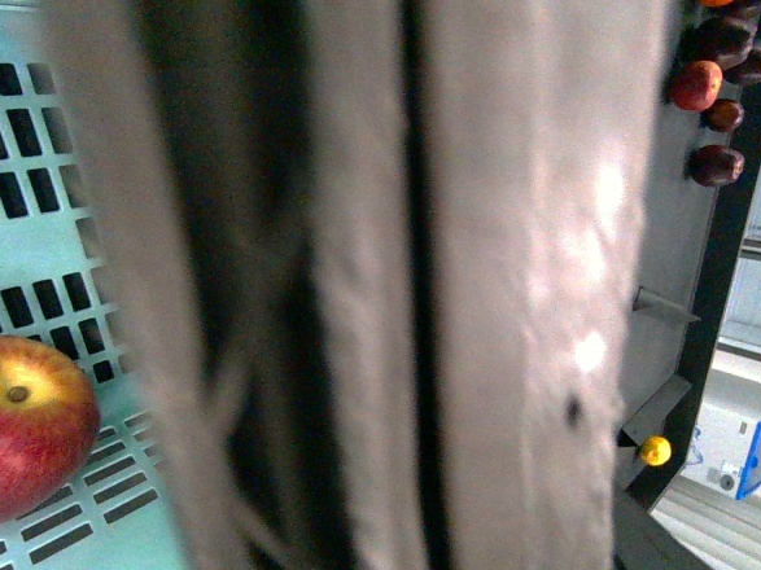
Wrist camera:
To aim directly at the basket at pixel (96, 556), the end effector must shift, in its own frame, down.
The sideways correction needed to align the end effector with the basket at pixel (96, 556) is 134 millimetres left.
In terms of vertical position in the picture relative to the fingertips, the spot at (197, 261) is further up.
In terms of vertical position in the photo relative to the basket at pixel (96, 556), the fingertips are further up.
